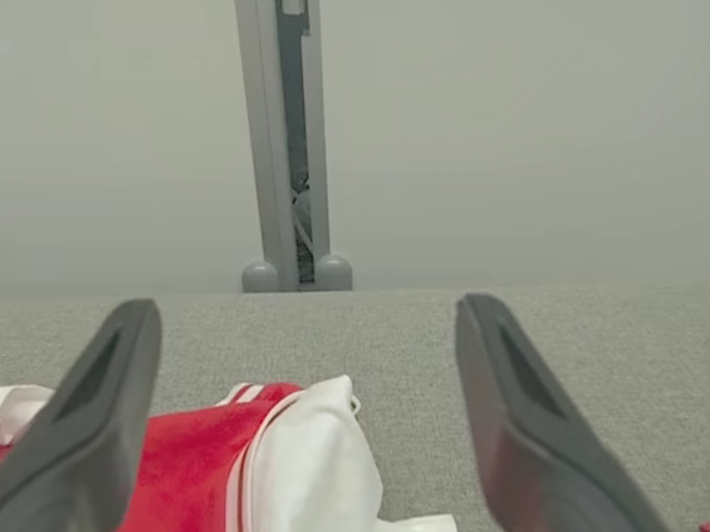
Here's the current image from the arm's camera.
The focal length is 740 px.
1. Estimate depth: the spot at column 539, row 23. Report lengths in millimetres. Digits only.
661
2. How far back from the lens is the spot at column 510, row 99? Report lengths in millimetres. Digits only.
695
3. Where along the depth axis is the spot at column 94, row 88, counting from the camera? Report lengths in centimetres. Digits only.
67.4
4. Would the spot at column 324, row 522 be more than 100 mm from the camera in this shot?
yes
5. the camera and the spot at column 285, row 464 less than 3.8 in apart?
no
